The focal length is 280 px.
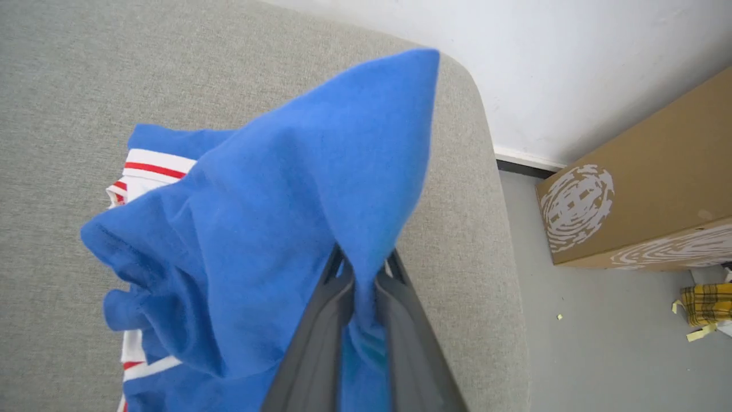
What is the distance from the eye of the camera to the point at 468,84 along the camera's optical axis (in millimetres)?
418

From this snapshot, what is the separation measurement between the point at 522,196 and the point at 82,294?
87.0 cm

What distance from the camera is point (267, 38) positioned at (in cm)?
31.7

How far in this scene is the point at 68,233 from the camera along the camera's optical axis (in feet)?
0.60

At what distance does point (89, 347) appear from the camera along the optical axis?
172 millimetres

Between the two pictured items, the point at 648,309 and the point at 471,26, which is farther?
the point at 648,309

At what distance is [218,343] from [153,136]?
14.5 centimetres

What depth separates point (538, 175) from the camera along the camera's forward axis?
808 mm

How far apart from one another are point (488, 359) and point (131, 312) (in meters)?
0.26

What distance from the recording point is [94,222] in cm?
16.1

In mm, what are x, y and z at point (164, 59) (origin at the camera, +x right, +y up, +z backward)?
(-190, 138, -261)

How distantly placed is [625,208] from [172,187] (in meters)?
0.77

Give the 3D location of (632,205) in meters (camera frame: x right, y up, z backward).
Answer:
(0.551, -0.002, -0.558)

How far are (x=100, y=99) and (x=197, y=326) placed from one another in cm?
21.3

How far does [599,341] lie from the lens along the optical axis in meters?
0.64

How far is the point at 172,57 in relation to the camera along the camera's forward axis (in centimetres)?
26.6

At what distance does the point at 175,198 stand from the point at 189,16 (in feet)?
0.88

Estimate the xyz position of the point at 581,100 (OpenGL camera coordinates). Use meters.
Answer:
(0.467, 0.222, -0.590)

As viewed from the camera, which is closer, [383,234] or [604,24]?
[383,234]

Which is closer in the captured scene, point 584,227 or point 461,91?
point 461,91

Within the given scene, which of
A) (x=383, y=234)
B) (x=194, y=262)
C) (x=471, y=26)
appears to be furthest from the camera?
(x=471, y=26)

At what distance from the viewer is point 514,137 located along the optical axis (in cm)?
70.6

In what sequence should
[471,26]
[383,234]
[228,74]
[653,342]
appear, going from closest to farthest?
[383,234]
[228,74]
[471,26]
[653,342]
